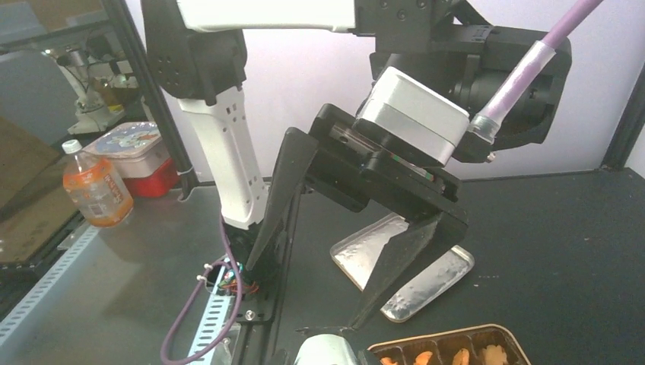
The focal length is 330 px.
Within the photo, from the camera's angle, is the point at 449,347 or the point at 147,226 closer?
the point at 449,347

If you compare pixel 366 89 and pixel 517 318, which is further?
pixel 366 89

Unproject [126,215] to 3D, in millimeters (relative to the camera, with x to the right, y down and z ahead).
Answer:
(-453, 76, 772)

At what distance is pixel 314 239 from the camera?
645 mm

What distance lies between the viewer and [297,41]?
25.45 inches

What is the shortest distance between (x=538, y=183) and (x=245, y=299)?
2.097ft

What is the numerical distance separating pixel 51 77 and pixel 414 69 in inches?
118.07

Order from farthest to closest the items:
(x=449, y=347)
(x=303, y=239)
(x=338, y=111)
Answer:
1. (x=303, y=239)
2. (x=449, y=347)
3. (x=338, y=111)

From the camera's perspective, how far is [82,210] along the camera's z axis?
28.31 inches

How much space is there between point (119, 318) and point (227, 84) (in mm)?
443

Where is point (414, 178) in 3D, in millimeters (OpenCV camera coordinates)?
(55, -3, 187)

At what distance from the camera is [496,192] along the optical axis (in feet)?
2.269

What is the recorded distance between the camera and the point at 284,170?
18.9 cm

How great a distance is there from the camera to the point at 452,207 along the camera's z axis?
18.6 cm

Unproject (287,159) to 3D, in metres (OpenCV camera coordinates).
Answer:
(-0.018, -0.014, 0.187)

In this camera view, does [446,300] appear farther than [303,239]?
No

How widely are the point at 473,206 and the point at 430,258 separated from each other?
53.7 centimetres

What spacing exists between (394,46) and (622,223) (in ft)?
2.068

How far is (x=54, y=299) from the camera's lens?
1.956 ft

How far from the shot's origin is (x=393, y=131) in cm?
13.5

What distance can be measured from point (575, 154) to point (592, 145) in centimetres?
3.7

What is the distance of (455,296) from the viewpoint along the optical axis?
50.3 cm

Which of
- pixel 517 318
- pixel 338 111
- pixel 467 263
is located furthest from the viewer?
pixel 467 263
